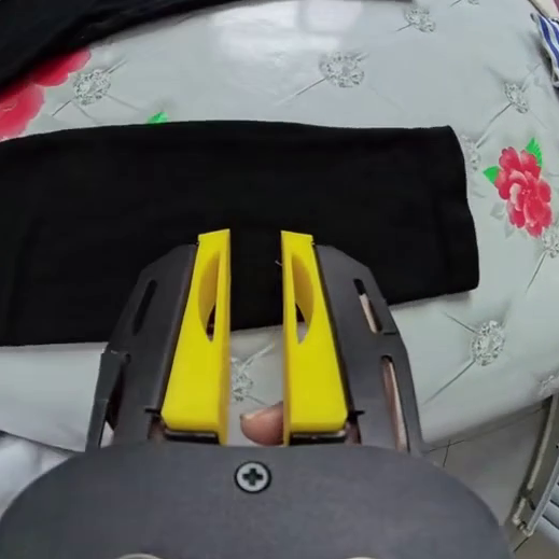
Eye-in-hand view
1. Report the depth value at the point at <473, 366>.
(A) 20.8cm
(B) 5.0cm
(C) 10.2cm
(A) 20.8cm
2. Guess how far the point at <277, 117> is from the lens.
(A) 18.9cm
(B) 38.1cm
(A) 18.9cm
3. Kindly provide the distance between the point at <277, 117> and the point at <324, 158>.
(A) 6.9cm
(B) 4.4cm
(B) 4.4cm
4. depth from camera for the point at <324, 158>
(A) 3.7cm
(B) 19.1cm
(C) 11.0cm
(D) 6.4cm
(B) 19.1cm
